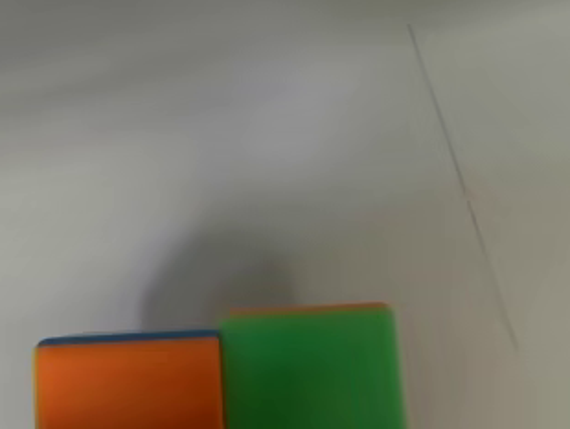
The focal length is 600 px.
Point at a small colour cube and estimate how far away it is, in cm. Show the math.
Location: (309, 359)
Edges: (224, 408), (402, 394)
Apparent size = sqrt((402 - 224)^2 + (408 - 394)^2) = 179 px
Real size ≈ 2.7 cm
Distance from the camera = focal length * real size / apparent size = 600 * 2.7 / 179 = 9.1 cm
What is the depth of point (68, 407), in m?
0.090
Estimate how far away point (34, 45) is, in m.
0.177
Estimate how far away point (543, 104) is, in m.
0.167
